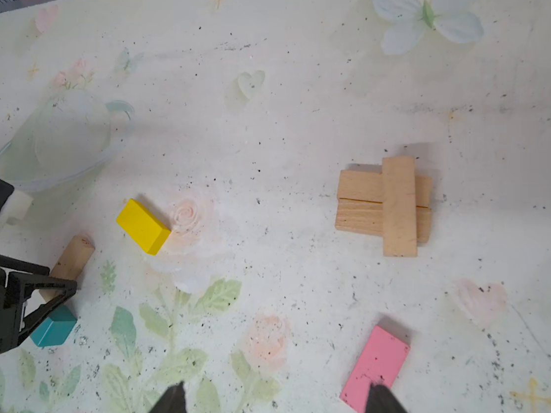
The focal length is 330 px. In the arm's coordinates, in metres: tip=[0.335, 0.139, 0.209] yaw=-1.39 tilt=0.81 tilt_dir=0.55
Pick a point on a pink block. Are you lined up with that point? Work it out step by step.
Pink block: pixel (375, 370)
Where the gripper would land if it went straight down: (357, 344)
Error right in the image ≈ 0.014 m
Error up in the image ≈ -0.016 m
Image right, in the arm's axes = (cos(yaw), sin(yaw)) = (cos(-1.39), sin(-1.39)) = (0.180, -0.984)
Image up, in the arm's axes = (-sin(yaw), cos(yaw)) = (0.984, 0.180)
Move = error right * image right + error up * image up = 0.014 * (0.180, -0.984) + (-0.016) * (0.984, 0.180) = (-0.013, -0.017) m
Target = tip + move = (0.335, 0.139) + (-0.013, -0.017) = (0.322, 0.122) m
Distance to move = sqrt((-0.013)^2 + (-0.017)^2) = 0.021 m
Lined up (within 0.02 m)? 0.021 >= 0.02, so no
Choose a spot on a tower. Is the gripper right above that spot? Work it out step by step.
Tower: pixel (399, 207)
Where the gripper would land if it went straight down: (357, 344)
Error right in the image ≈ 0.043 m
Error up in the image ≈ 0.097 m
Image right, in the arm's axes = (cos(yaw), sin(yaw)) = (cos(-1.39), sin(-1.39)) = (0.180, -0.984)
Image up, in the arm's axes = (-sin(yaw), cos(yaw)) = (0.984, 0.180)
Move = error right * image right + error up * image up = 0.043 * (0.180, -0.984) + 0.097 * (0.984, 0.180) = (0.103, -0.025) m
Target = tip + move = (0.335, 0.139) + (0.103, -0.025) = (0.438, 0.114) m
Distance to move = sqrt(0.103^2 + (-0.025)^2) = 0.106 m
Lined up (within 0.02 m)? 0.106 >= 0.02, so no
